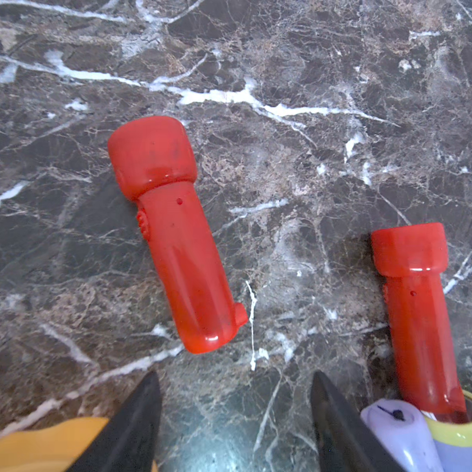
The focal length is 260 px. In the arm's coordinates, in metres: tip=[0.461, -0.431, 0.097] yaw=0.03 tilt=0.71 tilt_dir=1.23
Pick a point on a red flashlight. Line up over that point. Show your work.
Red flashlight: pixel (410, 249)
Where the gripper would land: (210, 354)
Gap right in the image ≈ 0.134 m
Gap up in the image ≈ 0.055 m
Image right, in the arm's axes = (cos(yaw), sin(yaw)) = (cos(0.03), sin(0.03)) = (1.000, 0.030)
Image up, in the arm's axes = (-sin(yaw), cos(yaw)) = (-0.030, 1.000)
Move = gap right × image right + gap up × image up = 0.134 × (1.000, 0.030) + 0.055 × (-0.030, 1.000) = (0.132, 0.059) m
Target = tip + move = (0.461, -0.431) + (0.132, 0.059) = (0.593, -0.372) m
Length of the move = √(0.132² + 0.059²) = 0.145 m
Already lined up (within 0.02 m)? 0.145 ≥ 0.02, so no
